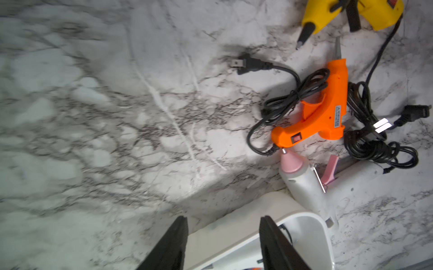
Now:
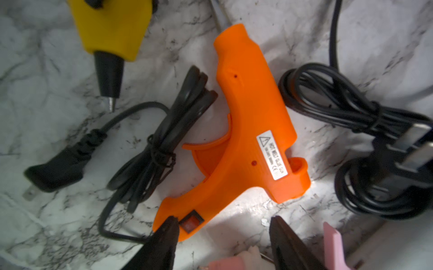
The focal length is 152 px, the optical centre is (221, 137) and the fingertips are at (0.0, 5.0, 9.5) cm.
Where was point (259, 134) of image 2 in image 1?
[336, 105]
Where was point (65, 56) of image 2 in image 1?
[273, 8]
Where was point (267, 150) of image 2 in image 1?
[336, 113]
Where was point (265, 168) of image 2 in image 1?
[332, 121]
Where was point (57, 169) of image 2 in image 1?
[250, 64]
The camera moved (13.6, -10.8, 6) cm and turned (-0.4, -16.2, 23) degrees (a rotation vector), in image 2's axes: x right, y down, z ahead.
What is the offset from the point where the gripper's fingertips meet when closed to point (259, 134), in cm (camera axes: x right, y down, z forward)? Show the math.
Match in image 1: (336, 105)
Lens distortion: small
Without the rotation = (336, 105) rotated by (0.4, 16.2, -23) degrees = (391, 28)
Disparity in x = 391 - 259 = 132 px
Pixels from centre = 391 - 221 = 170 px
Depth = (focal length * move right - pixels from centre * move ahead) / disparity = (152 * 13.6 - 170 * 6) / 132 = (2067.2 - 1020) / 132 = 1047.2 / 132 = 7.9 cm
Right of the camera = (x - centre x) * depth / focal length = (259 - 221) * 7.9 / 152 = 2.0 cm
Down from the camera = (y - centre y) * depth / focal length = (134 - 137) * 7.9 / 152 = -0.2 cm
Offset = (right, down, depth) - fingertips = (2.0, -0.2, 7.9) - (0.0, 5.0, 9.5) = (2.0, -5.2, -1.6) cm
Between the fingers? no
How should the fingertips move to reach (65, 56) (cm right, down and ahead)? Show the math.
Match in image 1: (273, 8)
Lens distortion: small
Without the rotation = (273, 8) rotated by (0.4, 16.2, -23) degrees = (262, -26)
Disparity in x = 262 - 65 = 197 px
Pixels from centre = 262 - 221 = 41 px
Depth = (focal length * move right - pixels from centre * move ahead) / disparity = (152 * 13.6 - 41 * 6) / 197 = (2067.2 - 246) / 197 = 1821.2 / 197 = 9.2 cm
Right of the camera: about -9.5 cm
Down from the camera: about -4.7 cm
Offset = (right, down, depth) - fingertips = (-9.5, -4.7, 9.2) - (0.0, 5.0, 9.5) = (-9.5, -9.7, -0.3) cm
Between the fingers? no
